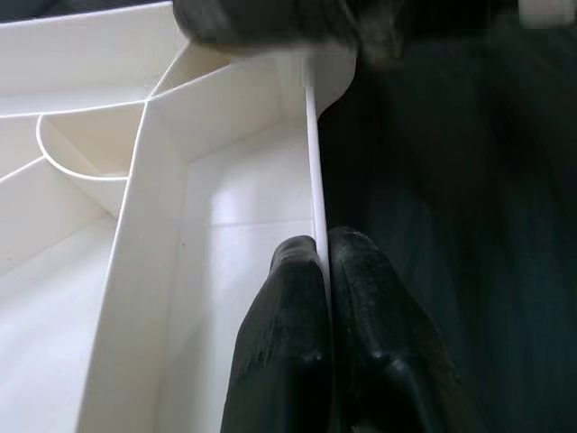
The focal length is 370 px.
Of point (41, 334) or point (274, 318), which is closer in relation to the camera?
point (274, 318)

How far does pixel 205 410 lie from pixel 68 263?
102 mm

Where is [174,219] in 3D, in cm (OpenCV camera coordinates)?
(-4.8, 0.1, 14.9)

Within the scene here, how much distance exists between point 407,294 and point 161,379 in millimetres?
89

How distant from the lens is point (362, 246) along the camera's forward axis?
0.252 ft

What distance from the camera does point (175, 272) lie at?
0.138m

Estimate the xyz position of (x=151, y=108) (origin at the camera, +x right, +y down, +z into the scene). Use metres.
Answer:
(-0.058, -0.044, 0.150)

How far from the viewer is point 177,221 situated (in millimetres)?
151

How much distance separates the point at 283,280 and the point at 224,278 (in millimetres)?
73

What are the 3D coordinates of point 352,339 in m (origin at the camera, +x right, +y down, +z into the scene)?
(0.010, 0.020, 0.061)

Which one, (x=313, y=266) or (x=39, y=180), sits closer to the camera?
(x=313, y=266)

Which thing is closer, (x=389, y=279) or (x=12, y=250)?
(x=389, y=279)

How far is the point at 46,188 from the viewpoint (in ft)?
0.509

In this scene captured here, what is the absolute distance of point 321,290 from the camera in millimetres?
67

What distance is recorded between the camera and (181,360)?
0.391 feet

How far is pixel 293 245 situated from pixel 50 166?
0.123 metres

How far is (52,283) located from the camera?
16.0 cm

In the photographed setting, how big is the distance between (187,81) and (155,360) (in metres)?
0.123

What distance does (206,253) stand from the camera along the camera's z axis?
0.142 meters

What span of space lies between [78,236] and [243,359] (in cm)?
14.7

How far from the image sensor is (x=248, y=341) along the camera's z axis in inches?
2.45
